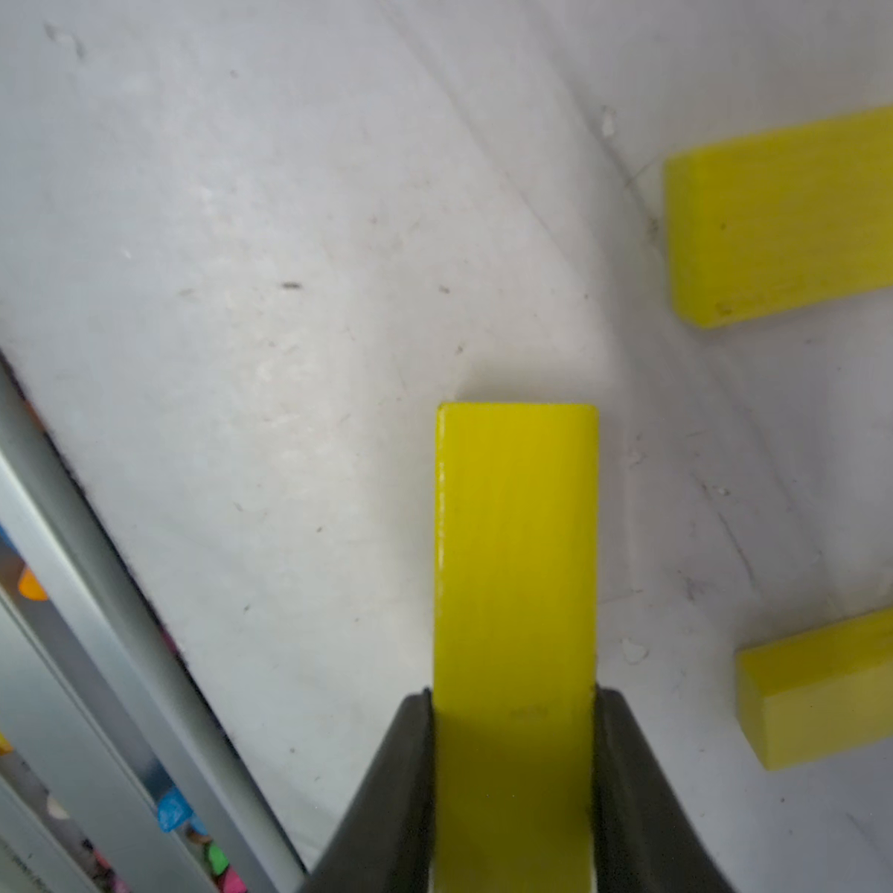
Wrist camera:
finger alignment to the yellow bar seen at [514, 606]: 0.0 centimeters to the right / 2.7 centimeters up
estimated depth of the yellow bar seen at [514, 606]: 8.4 centimeters
